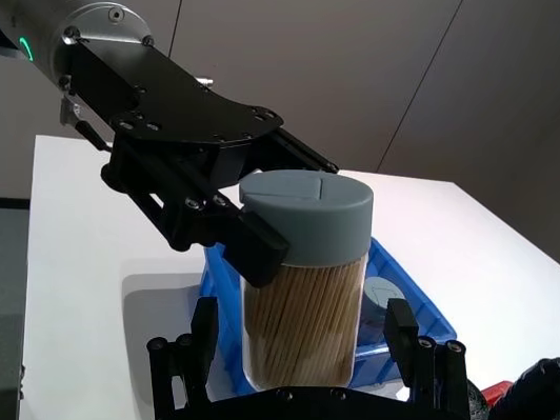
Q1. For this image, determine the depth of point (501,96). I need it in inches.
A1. The estimated depth of point (501,96) from the camera is 76.7 inches.

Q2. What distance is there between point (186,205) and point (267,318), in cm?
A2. The estimated distance from point (267,318) to point (186,205) is 5.2 centimetres.

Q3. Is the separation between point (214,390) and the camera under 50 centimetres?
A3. yes

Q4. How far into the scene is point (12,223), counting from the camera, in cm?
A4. Point (12,223) sits 131.6 centimetres from the camera.

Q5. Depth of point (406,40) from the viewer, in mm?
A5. Looking through the camera, point (406,40) is about 1582 millimetres away.

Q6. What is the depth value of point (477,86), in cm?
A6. From the viewpoint of this photo, point (477,86) is 185.4 centimetres away.

